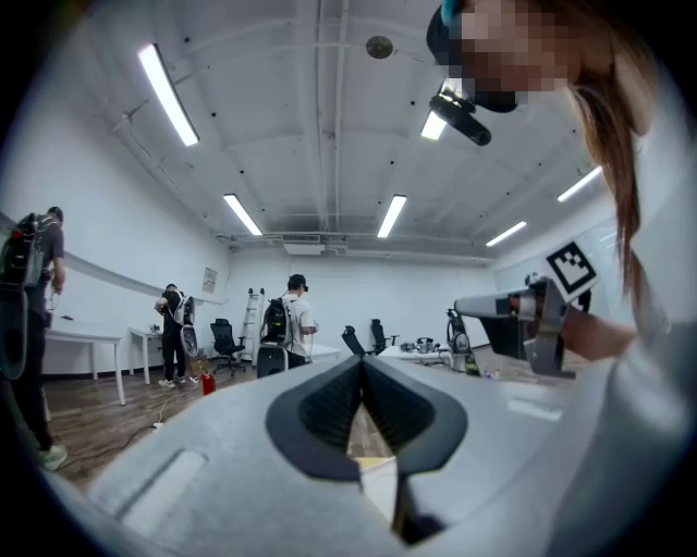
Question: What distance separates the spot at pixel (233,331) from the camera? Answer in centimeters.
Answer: 312.1 cm

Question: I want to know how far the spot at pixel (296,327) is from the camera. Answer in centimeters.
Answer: 132.6 cm

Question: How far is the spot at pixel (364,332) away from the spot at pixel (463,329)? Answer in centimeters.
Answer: 247.2 cm

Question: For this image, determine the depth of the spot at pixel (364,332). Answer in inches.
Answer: 136.1 in

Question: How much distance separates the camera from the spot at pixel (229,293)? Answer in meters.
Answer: 3.326 m

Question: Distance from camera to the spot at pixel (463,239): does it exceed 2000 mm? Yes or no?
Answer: Yes

